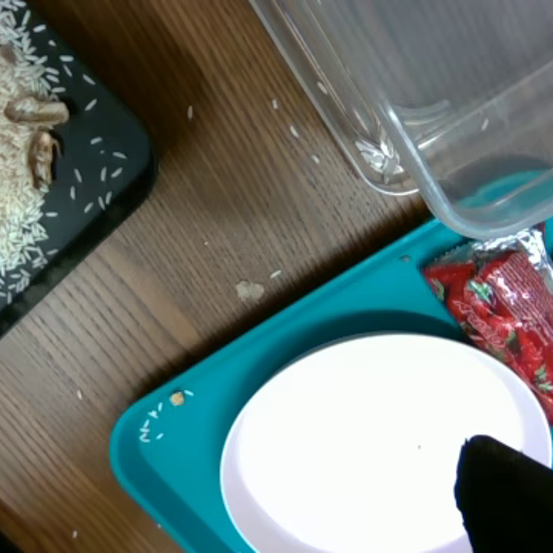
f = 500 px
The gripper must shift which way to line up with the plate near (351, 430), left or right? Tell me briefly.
For the plate near (351, 430), it's right.

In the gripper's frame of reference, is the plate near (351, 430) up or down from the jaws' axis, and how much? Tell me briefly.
You'd move 13.9cm down.

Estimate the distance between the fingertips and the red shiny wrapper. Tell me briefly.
It's 19.6cm.

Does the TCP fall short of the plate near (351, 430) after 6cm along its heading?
yep

